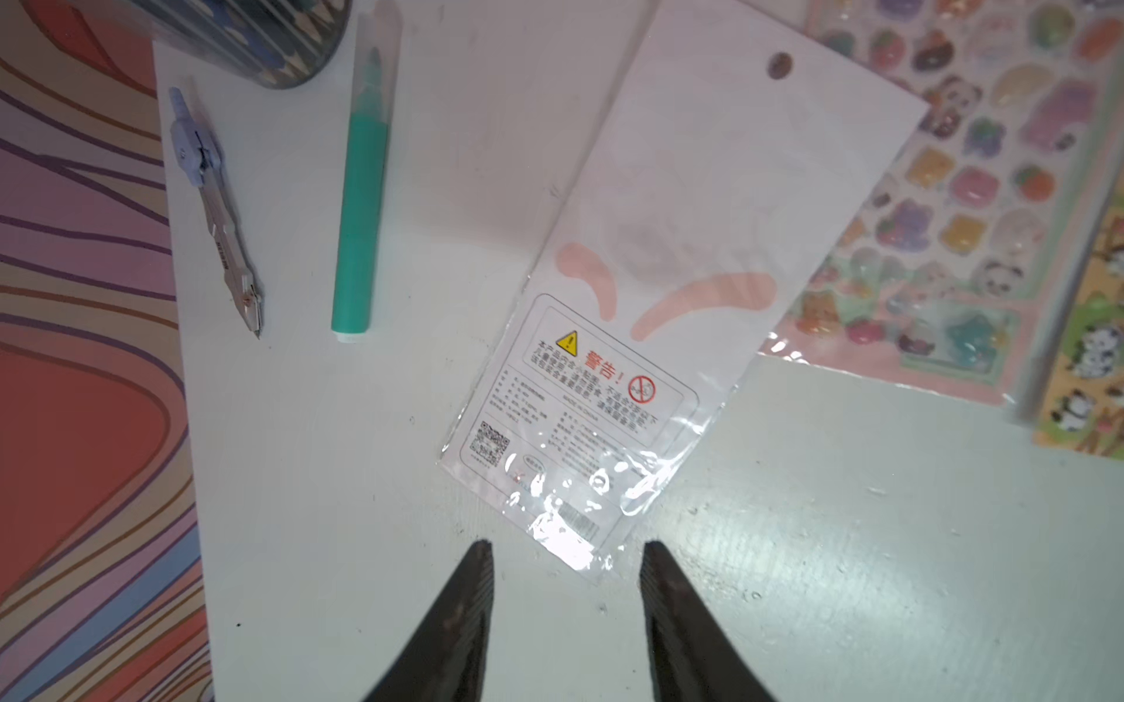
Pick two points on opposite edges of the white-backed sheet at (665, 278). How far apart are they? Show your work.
Physical span ≈ 9.8 cm
Edges: (562, 207), (761, 345)
Apparent span = √((761 − 562)² + (345 − 207)²) = 242 px
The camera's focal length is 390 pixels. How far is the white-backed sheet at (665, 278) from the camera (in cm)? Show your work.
Distance from the camera = focal length × physical span / apparent span = 390 × 9.8 / 242 = 15.8 cm
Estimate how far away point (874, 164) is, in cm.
13.8
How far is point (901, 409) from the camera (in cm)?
14.9
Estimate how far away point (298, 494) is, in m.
0.239
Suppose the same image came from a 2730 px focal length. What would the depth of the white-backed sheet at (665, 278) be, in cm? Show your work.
Distance from the camera = focal length × physical span / apparent span = 2730 × 9.8 / 242 = 110.6 cm
